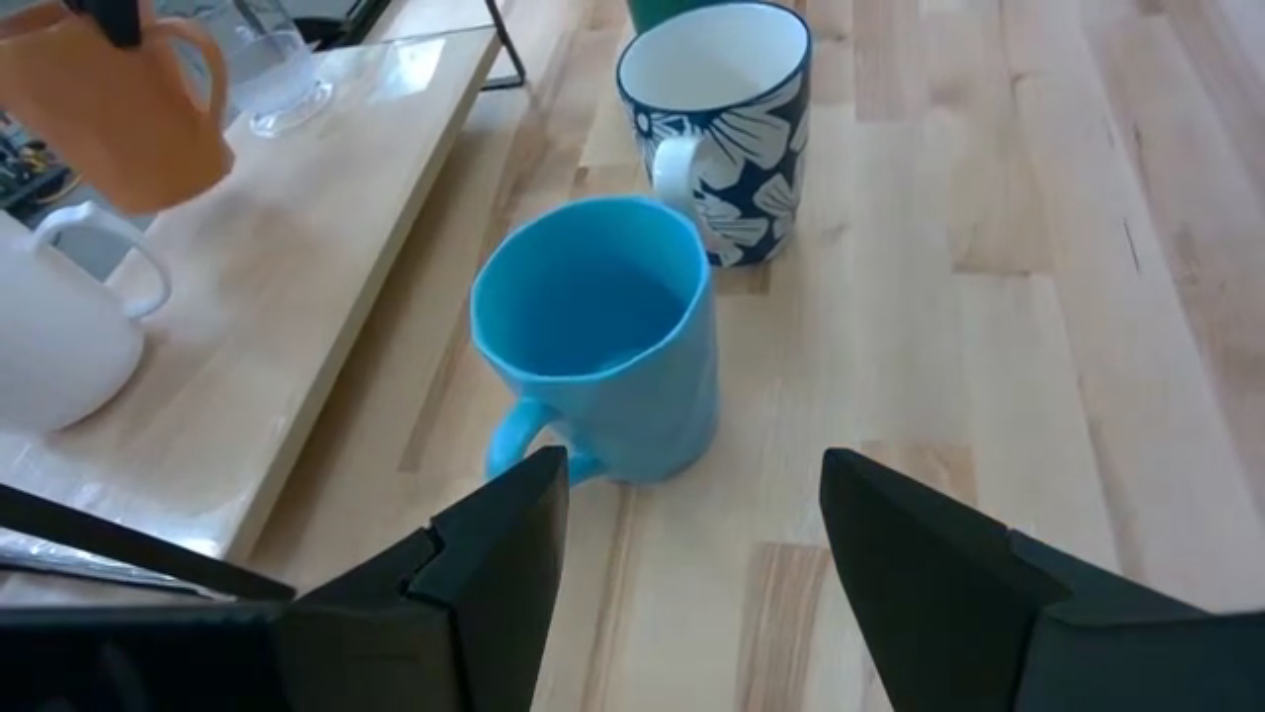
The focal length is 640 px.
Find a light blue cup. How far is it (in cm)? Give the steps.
Position in the image: (590, 295)
Edge pixels: (587, 200), (600, 470)
Size in pixels = sqrt((600 - 587)**2 + (470 - 200)**2) = 270 px
True size ~ 10.9 cm
Distance from the camera = focal length * true size / size in pixels = 640 * 10.9 / 270 = 25.8 cm
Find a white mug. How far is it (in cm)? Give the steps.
Position in the image: (72, 337)
Edge pixels: (85, 204), (85, 414)
Size in pixels = 414 - 204 = 210 px
True size ~ 10.3 cm
Distance from the camera = focal length * true size / size in pixels = 640 * 10.3 / 210 = 31.4 cm
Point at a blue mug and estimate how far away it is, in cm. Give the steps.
Position in the image: (714, 68)
Edge pixels: (637, 134), (807, 134)
Size in pixels = 807 - 637 = 170 px
True size ~ 7.5 cm
Distance from the camera = focal length * true size / size in pixels = 640 * 7.5 / 170 = 28.2 cm
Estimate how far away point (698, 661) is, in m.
0.24
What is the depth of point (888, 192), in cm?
35.0
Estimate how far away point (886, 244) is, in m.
0.33
